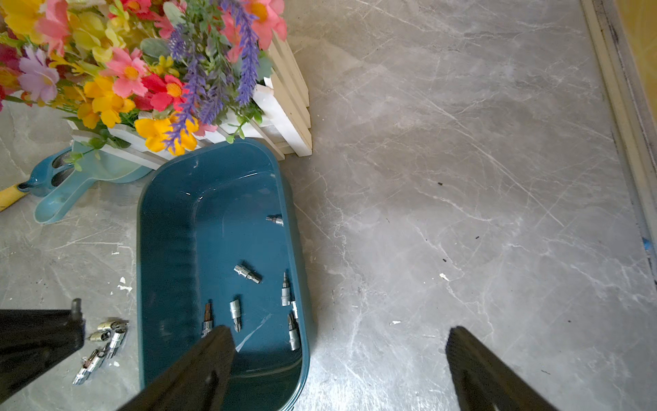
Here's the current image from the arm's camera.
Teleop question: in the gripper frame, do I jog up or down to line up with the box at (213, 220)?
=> The gripper should go down.
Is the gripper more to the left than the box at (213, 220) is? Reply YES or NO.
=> NO.
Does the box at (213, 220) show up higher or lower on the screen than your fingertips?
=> The box at (213, 220) is higher in the photo.
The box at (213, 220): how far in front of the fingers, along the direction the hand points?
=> Around 19.9 centimetres forward.
